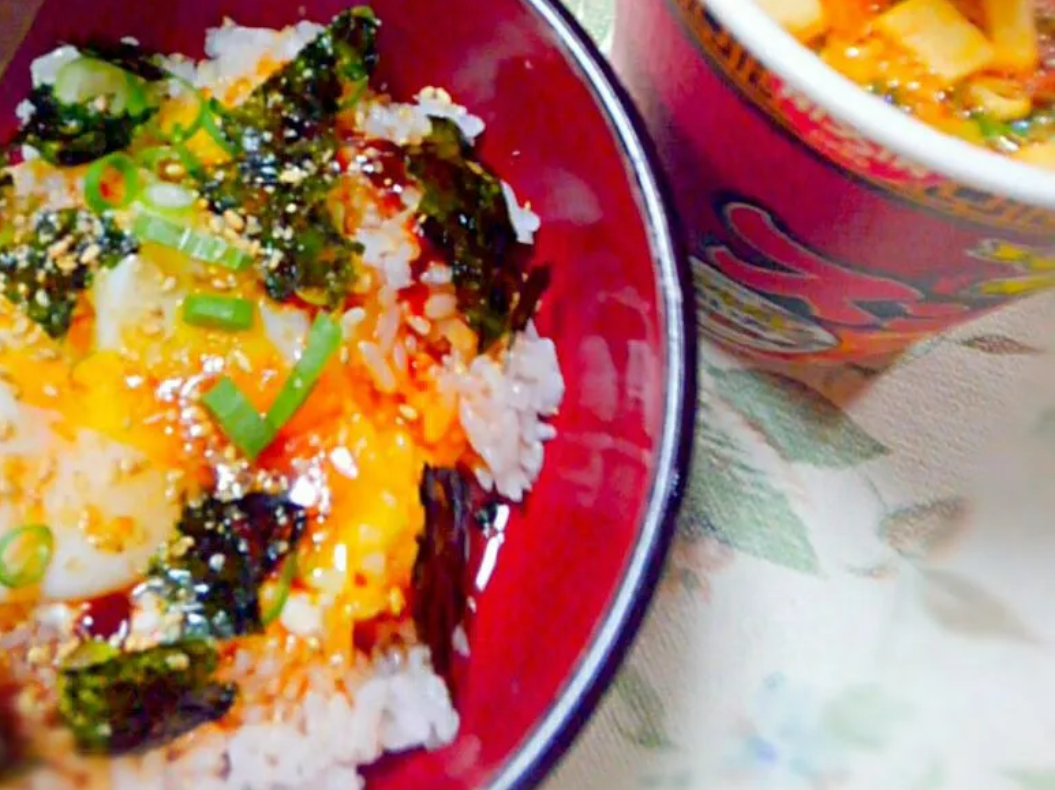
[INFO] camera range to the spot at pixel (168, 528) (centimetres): 27.4
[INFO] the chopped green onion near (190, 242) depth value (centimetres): 29.0
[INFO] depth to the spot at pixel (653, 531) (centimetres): 24.8
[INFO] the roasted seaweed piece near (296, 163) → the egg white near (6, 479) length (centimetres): 6.5
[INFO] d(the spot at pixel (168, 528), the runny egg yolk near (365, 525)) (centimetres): 2.7
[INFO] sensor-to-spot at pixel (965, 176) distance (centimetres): 22.2
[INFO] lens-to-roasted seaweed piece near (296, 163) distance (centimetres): 30.0
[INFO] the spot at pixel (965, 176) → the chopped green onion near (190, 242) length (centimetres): 11.7
